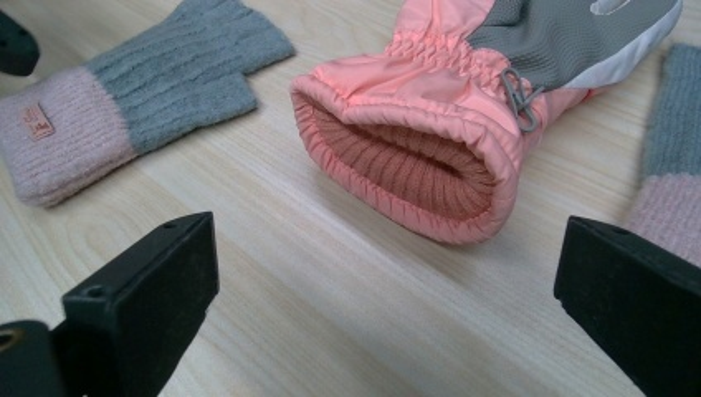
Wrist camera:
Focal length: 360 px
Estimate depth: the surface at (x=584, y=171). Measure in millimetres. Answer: The surface at (x=584, y=171) sits about 160 millimeters away.
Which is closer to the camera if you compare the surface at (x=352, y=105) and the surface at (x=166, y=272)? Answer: It's the surface at (x=166, y=272).
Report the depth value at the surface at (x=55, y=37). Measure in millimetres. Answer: It's about 242 millimeters away.
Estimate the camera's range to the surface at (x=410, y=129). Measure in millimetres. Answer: Roughly 123 millimeters.
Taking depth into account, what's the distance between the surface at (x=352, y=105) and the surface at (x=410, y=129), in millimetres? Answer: Close to 25 millimeters.
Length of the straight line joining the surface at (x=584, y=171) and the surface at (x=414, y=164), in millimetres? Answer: About 84 millimeters, straight-line.
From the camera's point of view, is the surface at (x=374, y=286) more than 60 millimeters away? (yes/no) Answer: yes
